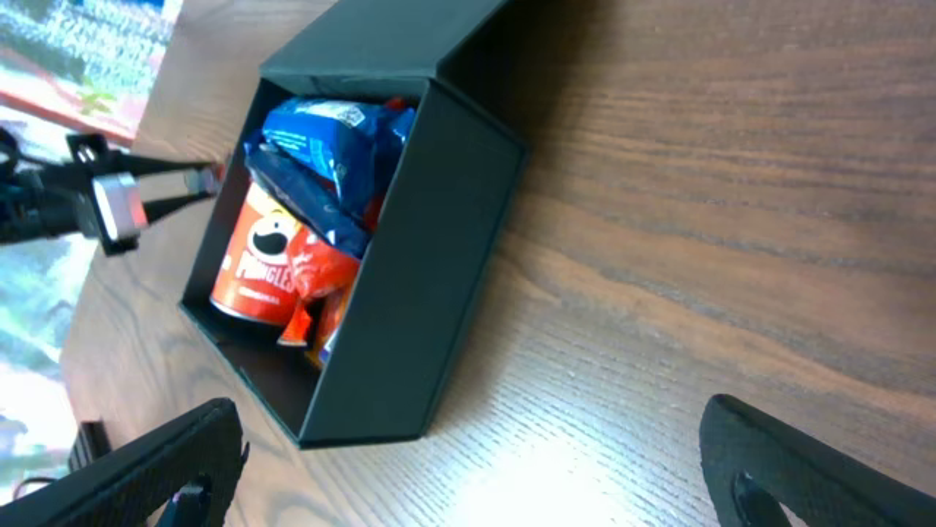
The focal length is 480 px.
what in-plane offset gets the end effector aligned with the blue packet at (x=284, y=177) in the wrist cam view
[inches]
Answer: 4.0 inches to the left, 0.2 inches up
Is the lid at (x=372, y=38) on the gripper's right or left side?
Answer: Left
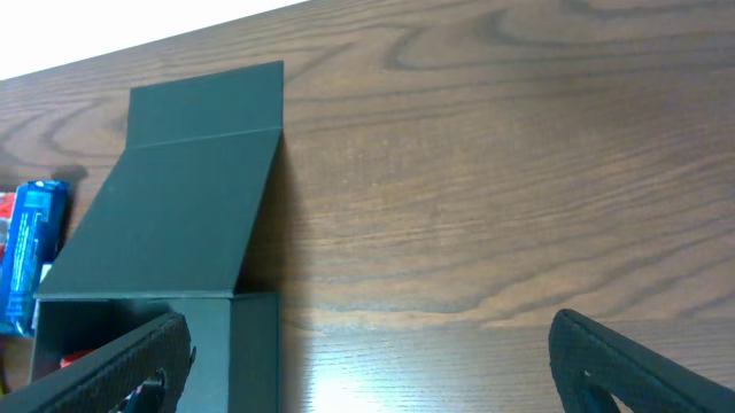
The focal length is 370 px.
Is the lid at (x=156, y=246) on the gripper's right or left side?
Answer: Left
